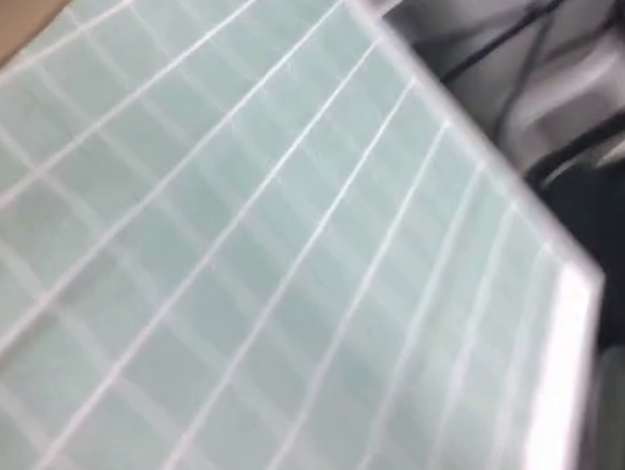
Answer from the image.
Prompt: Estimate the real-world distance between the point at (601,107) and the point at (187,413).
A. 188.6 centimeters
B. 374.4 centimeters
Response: A

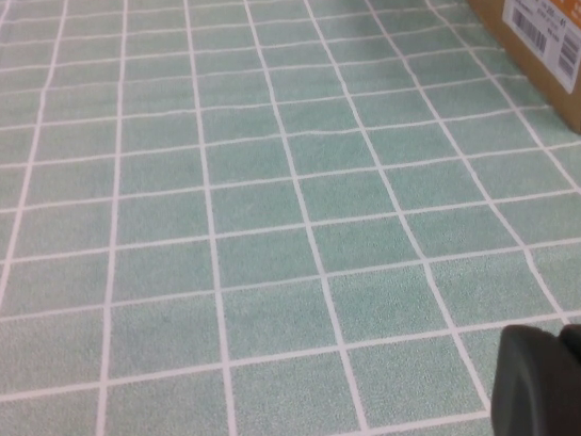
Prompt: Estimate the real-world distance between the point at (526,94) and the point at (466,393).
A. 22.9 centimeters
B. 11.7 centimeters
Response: A

